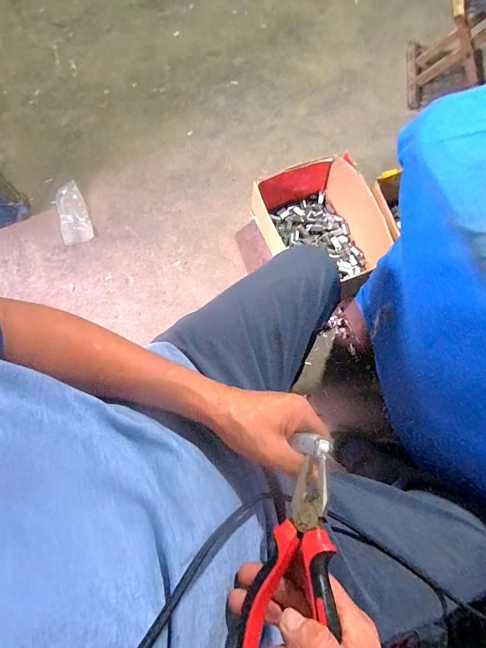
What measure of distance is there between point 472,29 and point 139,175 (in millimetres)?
1239

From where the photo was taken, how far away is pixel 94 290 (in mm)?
1078

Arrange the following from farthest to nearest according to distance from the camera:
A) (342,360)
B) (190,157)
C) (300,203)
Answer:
1. (190,157)
2. (300,203)
3. (342,360)

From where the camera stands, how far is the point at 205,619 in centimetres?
26.4

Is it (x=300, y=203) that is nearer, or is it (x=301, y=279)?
(x=301, y=279)

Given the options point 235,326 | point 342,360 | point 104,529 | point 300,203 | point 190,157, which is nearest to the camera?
point 104,529

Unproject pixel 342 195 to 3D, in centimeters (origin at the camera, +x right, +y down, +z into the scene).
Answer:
(32.3, -41.7, 111.9)

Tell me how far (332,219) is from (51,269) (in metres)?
0.916

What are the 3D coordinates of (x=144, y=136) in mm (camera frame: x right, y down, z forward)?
(-364, -695, 1278)

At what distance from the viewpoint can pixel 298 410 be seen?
30.7cm

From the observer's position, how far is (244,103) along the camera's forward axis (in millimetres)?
1364

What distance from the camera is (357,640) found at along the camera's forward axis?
0.225 metres

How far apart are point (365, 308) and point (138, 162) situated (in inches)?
37.18

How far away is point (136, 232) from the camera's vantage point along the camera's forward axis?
1167mm

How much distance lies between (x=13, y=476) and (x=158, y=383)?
125mm

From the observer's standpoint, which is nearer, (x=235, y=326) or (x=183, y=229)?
(x=235, y=326)

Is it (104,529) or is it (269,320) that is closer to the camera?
(104,529)

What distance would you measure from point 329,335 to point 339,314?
71 mm

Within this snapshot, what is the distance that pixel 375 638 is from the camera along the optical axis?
8.91 inches

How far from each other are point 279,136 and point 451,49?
2.341ft

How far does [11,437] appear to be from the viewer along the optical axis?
0.730 ft

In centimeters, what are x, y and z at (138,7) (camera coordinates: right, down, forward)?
(-52.6, -158.8, 172.8)

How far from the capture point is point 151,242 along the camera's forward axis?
114.9 centimetres
